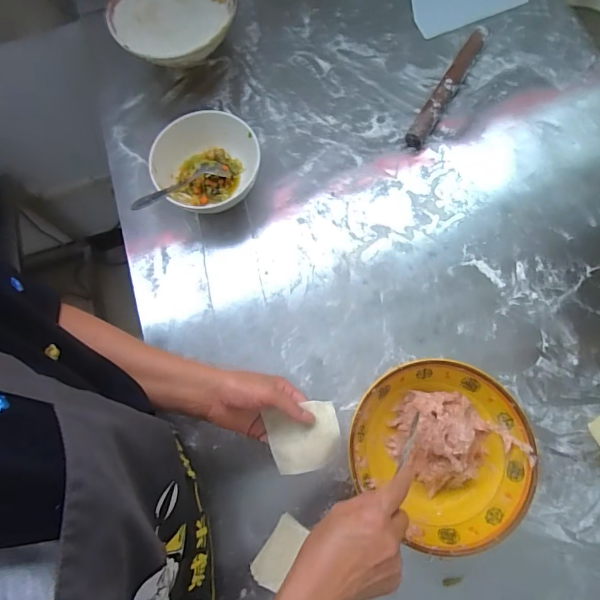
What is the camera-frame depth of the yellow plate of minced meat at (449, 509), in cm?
50.1
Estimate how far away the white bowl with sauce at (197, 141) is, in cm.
63.3
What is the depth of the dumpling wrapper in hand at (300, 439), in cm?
45.4
